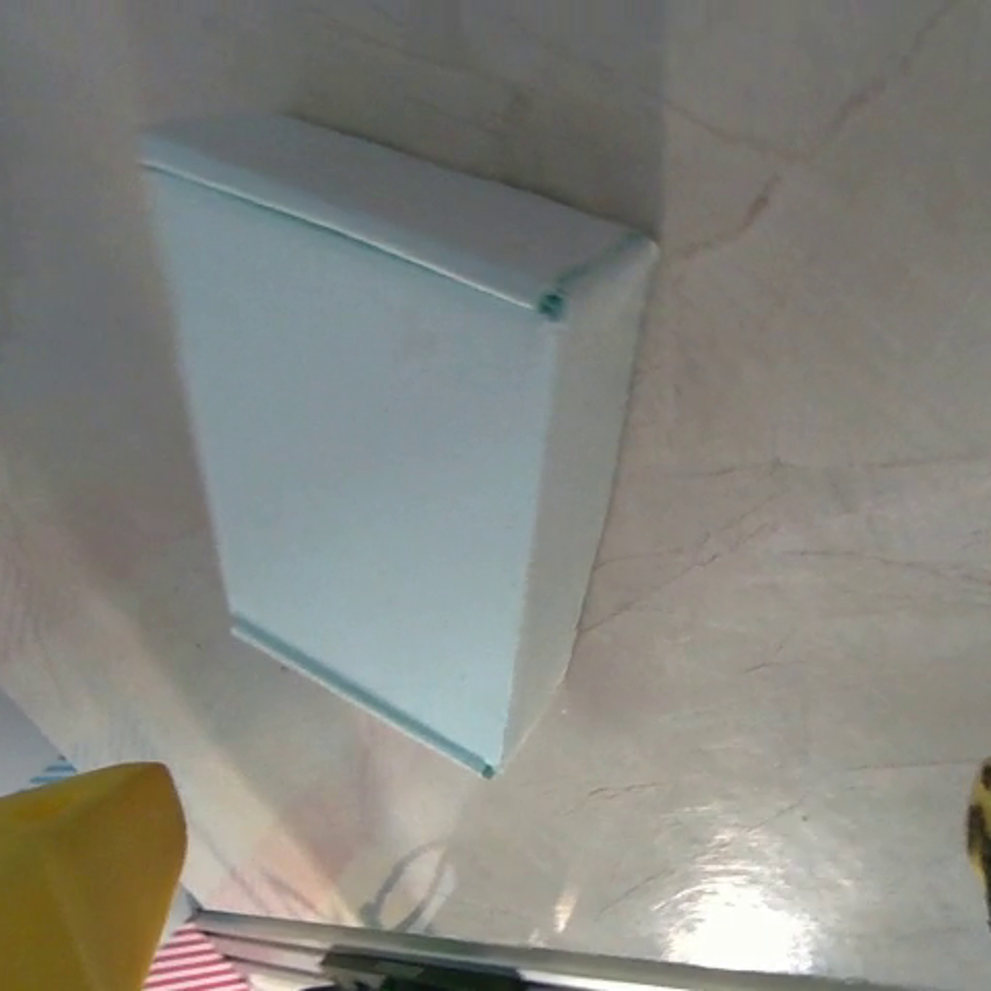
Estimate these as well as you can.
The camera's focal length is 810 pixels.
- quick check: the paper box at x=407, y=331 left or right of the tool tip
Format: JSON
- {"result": "left"}
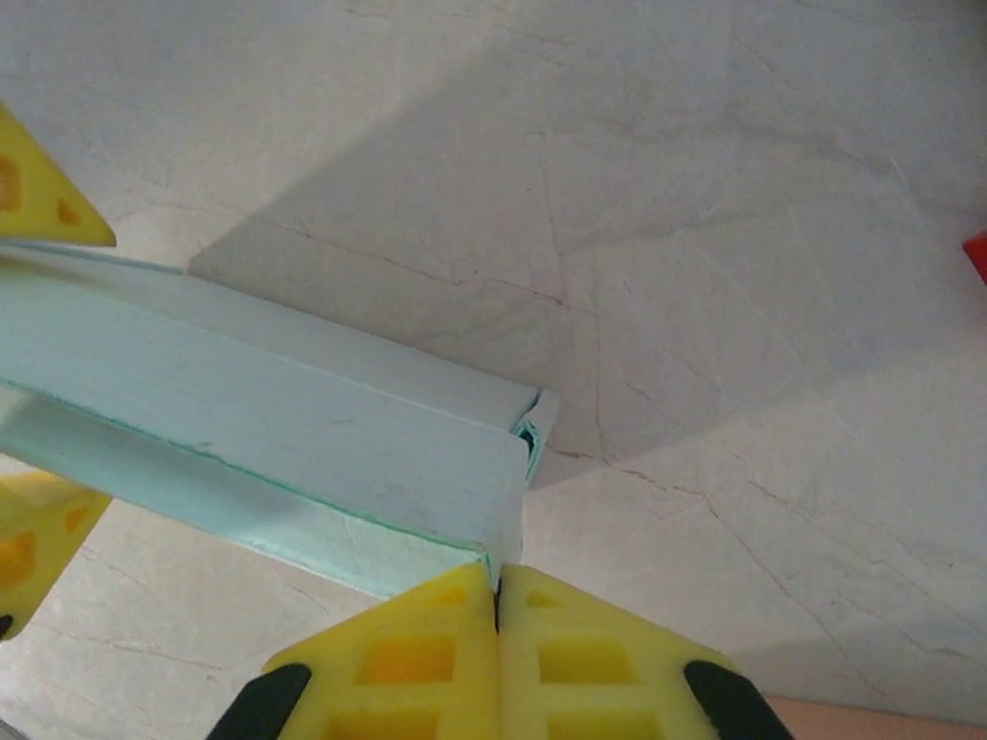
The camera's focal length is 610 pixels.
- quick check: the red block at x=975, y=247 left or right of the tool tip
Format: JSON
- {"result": "right"}
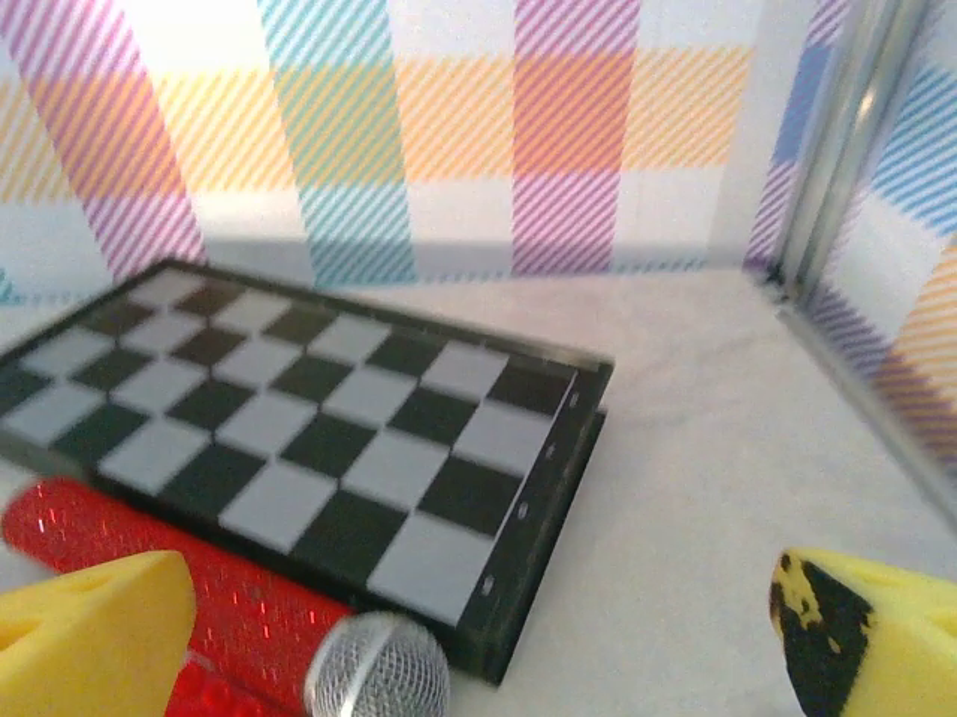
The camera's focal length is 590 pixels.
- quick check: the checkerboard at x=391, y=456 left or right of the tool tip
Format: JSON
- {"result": "left"}
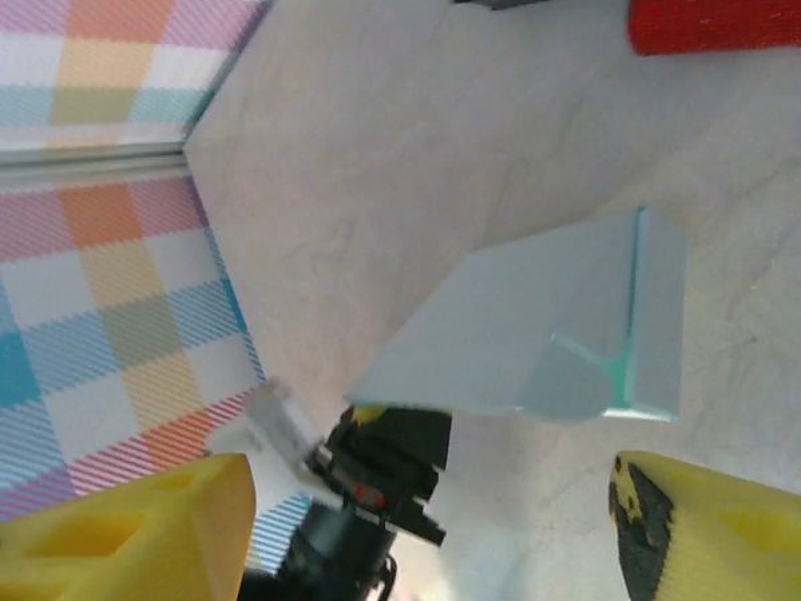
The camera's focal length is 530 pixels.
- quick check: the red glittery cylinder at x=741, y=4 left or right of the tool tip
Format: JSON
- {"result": "right"}
